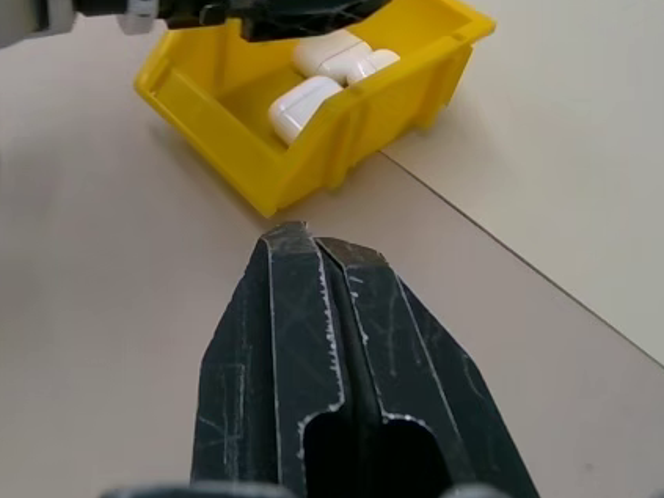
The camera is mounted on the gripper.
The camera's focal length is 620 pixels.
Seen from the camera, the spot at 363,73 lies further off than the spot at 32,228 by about 77 millimetres.
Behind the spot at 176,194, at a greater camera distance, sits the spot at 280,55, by 59 millimetres.
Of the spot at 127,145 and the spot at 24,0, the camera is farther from the spot at 127,145.
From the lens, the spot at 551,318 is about 342 millimetres away.
